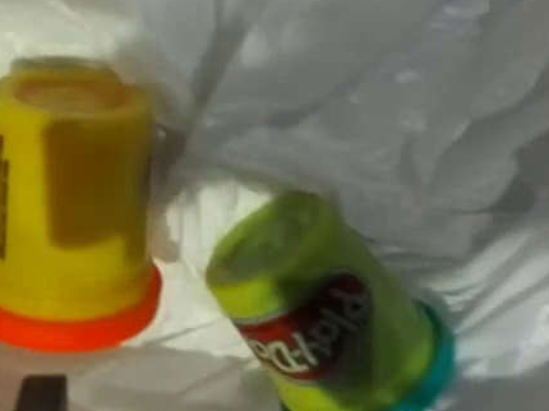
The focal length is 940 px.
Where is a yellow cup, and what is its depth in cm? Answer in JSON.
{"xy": [59, 278], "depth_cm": 21.4}
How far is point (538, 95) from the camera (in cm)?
22.2
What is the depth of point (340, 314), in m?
0.233
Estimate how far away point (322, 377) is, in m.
0.239
